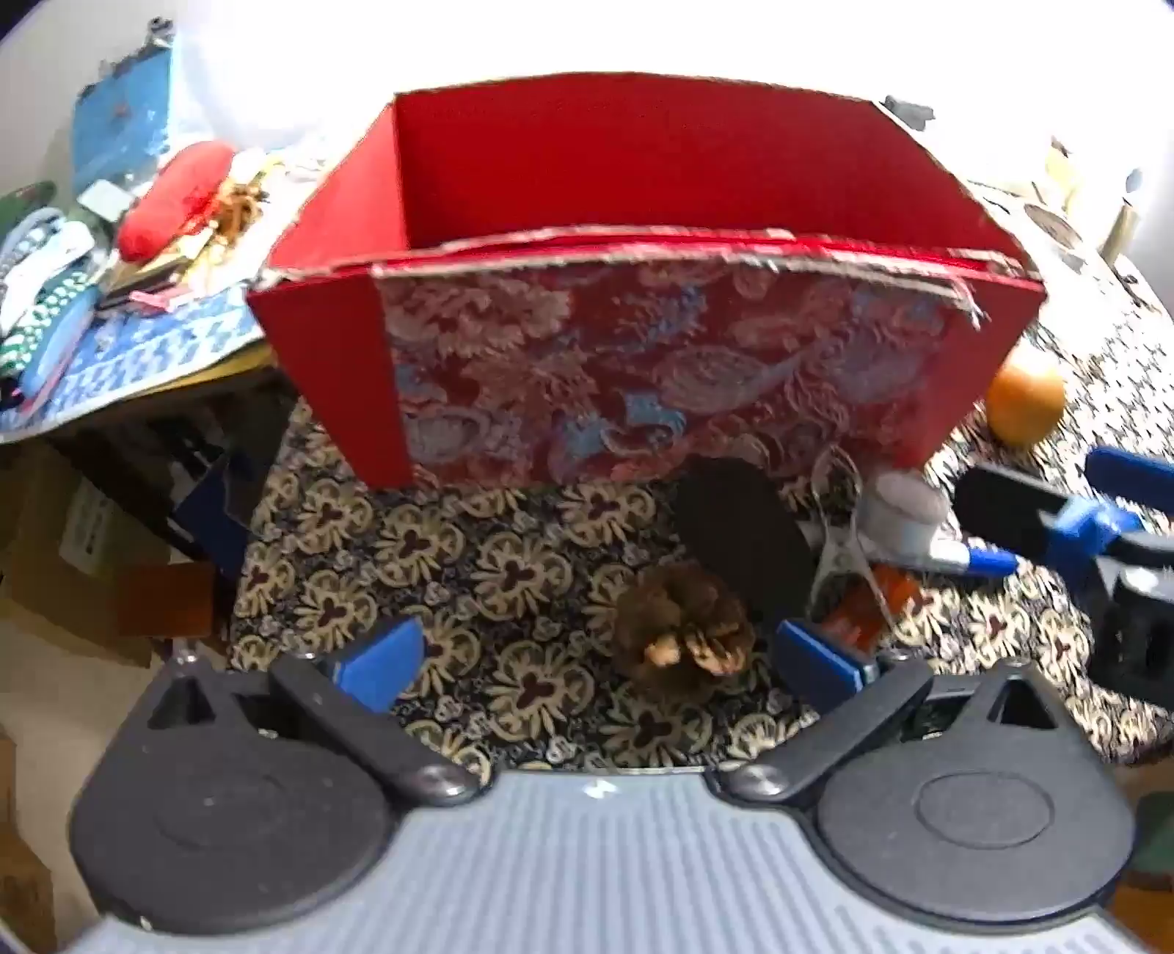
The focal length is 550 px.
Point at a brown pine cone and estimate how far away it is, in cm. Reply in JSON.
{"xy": [682, 630], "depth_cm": 18.3}
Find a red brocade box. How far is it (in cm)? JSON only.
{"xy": [572, 276], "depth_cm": 15.3}
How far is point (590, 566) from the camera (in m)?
0.239
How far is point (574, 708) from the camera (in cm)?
20.6
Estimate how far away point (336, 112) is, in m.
0.561
